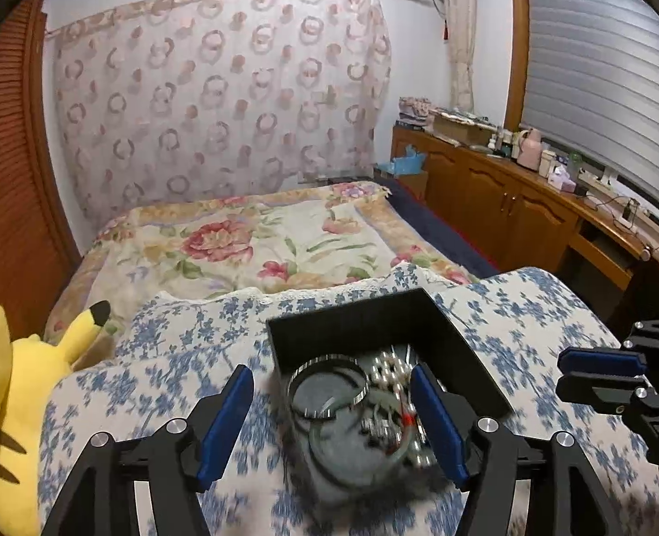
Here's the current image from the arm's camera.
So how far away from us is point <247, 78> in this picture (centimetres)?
147.8 centimetres
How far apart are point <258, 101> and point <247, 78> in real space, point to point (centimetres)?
18.3 centimetres
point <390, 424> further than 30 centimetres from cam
No
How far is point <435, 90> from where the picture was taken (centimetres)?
189.5 centimetres
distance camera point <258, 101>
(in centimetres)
159.4 centimetres
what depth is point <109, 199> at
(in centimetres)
149.1 centimetres
